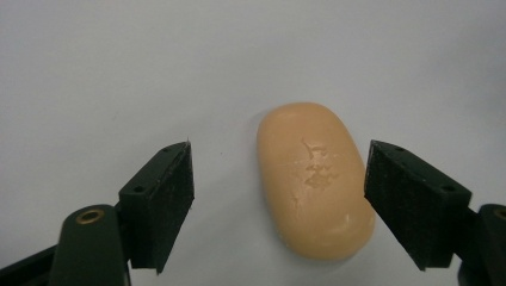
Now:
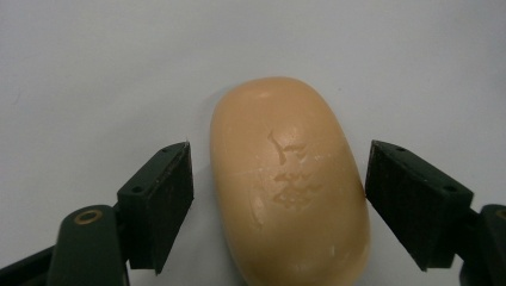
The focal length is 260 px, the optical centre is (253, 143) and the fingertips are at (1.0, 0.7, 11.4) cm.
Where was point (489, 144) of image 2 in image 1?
[470, 154]
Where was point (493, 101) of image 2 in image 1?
[471, 122]
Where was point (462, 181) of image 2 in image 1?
[459, 181]
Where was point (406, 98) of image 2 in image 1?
[402, 119]
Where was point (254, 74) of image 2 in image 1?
[286, 101]
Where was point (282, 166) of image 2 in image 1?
[311, 160]
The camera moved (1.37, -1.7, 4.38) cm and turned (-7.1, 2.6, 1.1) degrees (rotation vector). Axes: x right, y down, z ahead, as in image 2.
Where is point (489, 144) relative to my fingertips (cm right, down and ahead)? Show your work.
Same point in image 1: (470, 154)
Lens distortion: small
Corrected for the turn = (470, 154) rotated by (7.1, -2.6, -1.1) degrees = (451, 118)
Disparity in x = 451 − 489 = -38 px
Pixels from centre = 451 − 253 = 198 px
Depth = (focal length × move right − pixels from centre × move ahead) ÷ disparity = (260 × 1.37 − 198 × 4.38) ÷ (-38) = (356.2 − 867.24) ÷ (-38) = -511.04 ÷ (-38) = 13.4 cm
Right of the camera = (x − centre x) × depth ÷ focal length = (489 − 253) × 13.4 ÷ 260 = 12.2 cm
Down from the camera = (y − centre y) × depth ÷ focal length = (144 − 143) × 13.4 ÷ 260 = 0.1 cm
From the fingertips = (right, down, depth) − fingertips = (12.2, 0.1, 13.4) − (1.0, 0.7, 11.4) = (11.2, -0.6, 2.0) cm
Between the fingers? no
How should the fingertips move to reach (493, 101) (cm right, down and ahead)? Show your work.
Same point in image 1: (471, 122)
Lens distortion: small
Corrected for the turn = (471, 122) rotated by (7.1, -2.6, -1.1) degrees = (455, 86)
Disparity in x = 455 − 493 = -38 px
Pixels from centre = 455 − 253 = 202 px
Depth = (focal length × move right − pixels from centre × move ahead) ÷ disparity = (260 × 1.37 − 202 × 4.38) ÷ (-38) = (356.2 − 884.76) ÷ (-38) = -528.56 ÷ (-38) = 13.9 cm
Right of the camera ≈ 13.0 cm
Down from the camera ≈ -2.2 cm
From the fingertips = (right, down, depth) − fingertips = (13.0, -2.2, 13.9) − (1.0, 0.7, 11.4) = (12.0, -2.9, 2.5) cm
Between the fingers? no
